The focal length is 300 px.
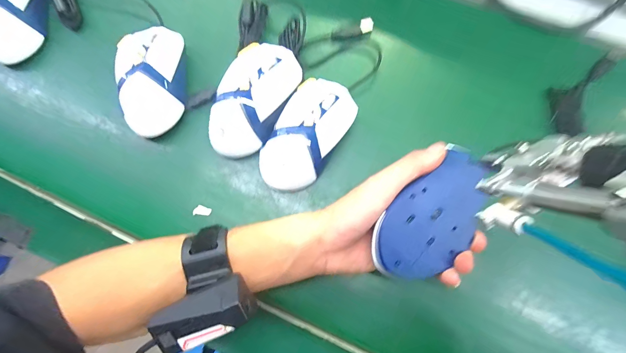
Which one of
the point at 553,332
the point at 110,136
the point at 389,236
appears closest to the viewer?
the point at 389,236

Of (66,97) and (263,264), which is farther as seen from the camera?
(66,97)

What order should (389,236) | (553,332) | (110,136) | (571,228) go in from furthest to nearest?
(110,136) → (553,332) → (389,236) → (571,228)

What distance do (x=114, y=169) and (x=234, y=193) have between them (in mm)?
148

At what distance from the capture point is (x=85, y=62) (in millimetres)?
360

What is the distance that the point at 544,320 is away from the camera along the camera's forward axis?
28.1 centimetres

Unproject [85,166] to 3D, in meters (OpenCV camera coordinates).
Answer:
(-0.267, -0.012, 0.349)

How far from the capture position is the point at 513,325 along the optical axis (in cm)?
29.0

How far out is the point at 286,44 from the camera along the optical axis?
35.0cm

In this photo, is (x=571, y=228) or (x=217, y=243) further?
(x=217, y=243)

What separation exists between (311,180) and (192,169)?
129 millimetres

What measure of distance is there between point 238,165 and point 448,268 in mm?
221

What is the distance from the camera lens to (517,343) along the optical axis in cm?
28.1

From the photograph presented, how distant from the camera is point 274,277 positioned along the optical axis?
24.8 cm

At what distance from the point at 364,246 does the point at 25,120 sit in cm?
43.2

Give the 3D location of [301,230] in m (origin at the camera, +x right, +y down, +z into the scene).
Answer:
(-0.010, 0.045, 0.247)

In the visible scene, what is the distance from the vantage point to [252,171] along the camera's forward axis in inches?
12.37

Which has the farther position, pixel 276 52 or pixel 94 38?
pixel 94 38

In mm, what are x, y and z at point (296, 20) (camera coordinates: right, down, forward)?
(-19, -175, 336)

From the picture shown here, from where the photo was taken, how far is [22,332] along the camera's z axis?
0.201m

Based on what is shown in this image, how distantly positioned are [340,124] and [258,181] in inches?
4.07

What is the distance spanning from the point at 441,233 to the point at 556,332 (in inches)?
6.18

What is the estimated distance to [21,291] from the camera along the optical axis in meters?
0.208
